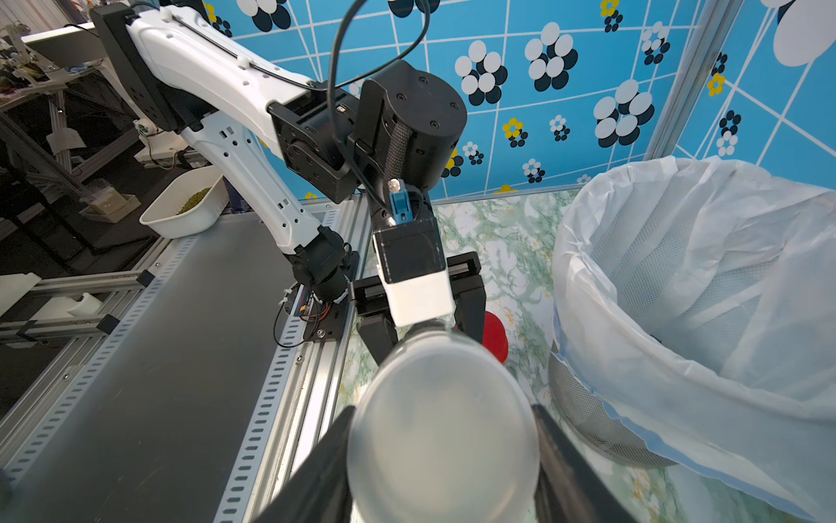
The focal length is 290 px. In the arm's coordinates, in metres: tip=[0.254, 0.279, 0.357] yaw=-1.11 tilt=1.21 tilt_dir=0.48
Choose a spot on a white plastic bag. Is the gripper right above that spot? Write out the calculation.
White plastic bag: pixel (695, 258)
Going straight down, the gripper lands at: (453, 513)
Offset right in the image ~ 0.282 m
Offset up in the image ~ 0.195 m
Image right, in the arm's axes = (cos(yaw), sin(yaw)) = (cos(-1.11), sin(-1.11)) = (0.445, -0.896)
Image up, in the arm's axes = (-sin(yaw), cos(yaw)) = (0.896, 0.445)
Move = offset right * image right + offset up * image up = 0.282 * (0.445, -0.896) + 0.195 * (0.896, 0.445) = (0.300, -0.166) m
New position = tip + move = (0.254, 0.279) + (0.300, -0.166) = (0.554, 0.113) m
Length of the move = sqrt(0.300**2 + (-0.166)**2) = 0.343 m
Lined up (within 0.02 m)? 0.343 >= 0.02, so no
